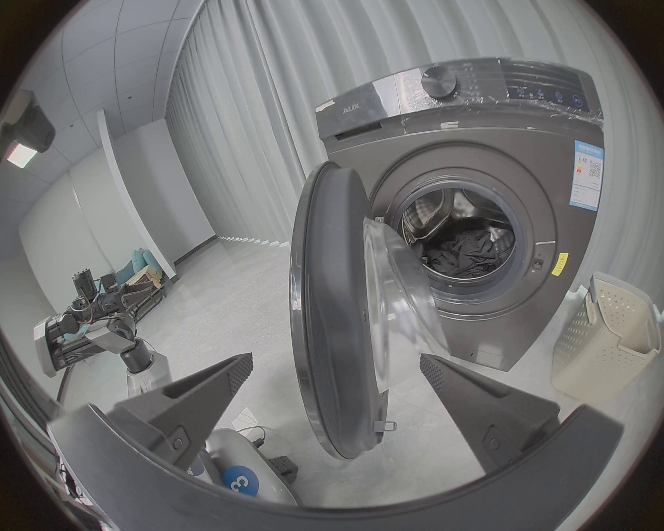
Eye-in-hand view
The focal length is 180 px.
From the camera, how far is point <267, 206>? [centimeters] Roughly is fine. 166
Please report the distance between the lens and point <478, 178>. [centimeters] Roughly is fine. 25
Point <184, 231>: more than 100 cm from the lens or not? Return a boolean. True
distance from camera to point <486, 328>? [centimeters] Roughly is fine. 40
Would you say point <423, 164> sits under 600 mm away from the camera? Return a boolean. True
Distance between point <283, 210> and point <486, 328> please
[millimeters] 1610
